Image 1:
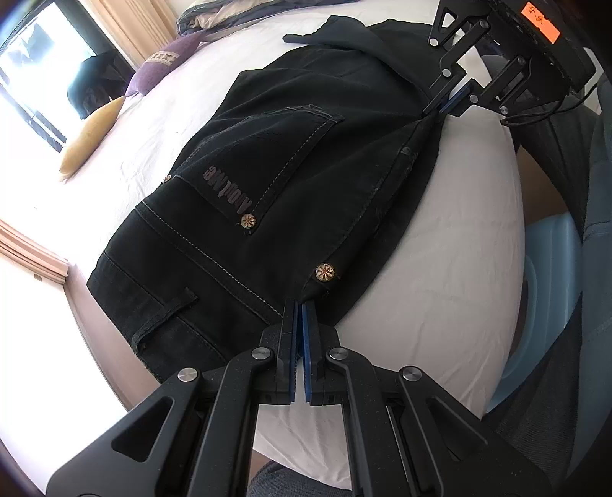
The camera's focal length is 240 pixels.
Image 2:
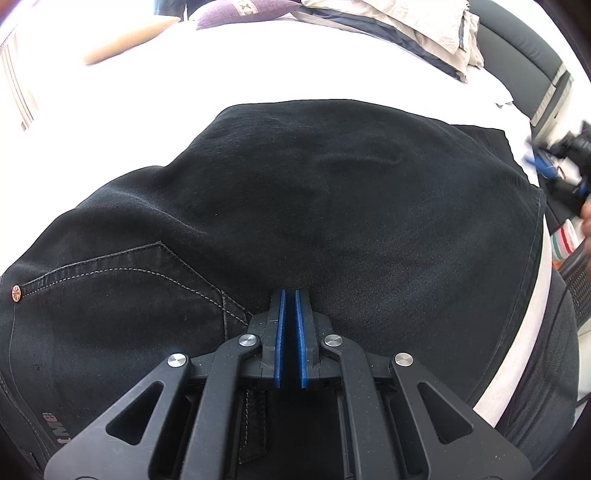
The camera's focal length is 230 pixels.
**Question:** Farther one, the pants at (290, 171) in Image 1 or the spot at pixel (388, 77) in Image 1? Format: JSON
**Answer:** {"answer": "spot at pixel (388, 77) in Image 1"}

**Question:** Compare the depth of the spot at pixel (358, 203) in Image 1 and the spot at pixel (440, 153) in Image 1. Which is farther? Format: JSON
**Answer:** {"answer": "spot at pixel (440, 153) in Image 1"}

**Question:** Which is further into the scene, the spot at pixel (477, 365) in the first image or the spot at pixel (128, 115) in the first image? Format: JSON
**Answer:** {"answer": "spot at pixel (128, 115) in the first image"}

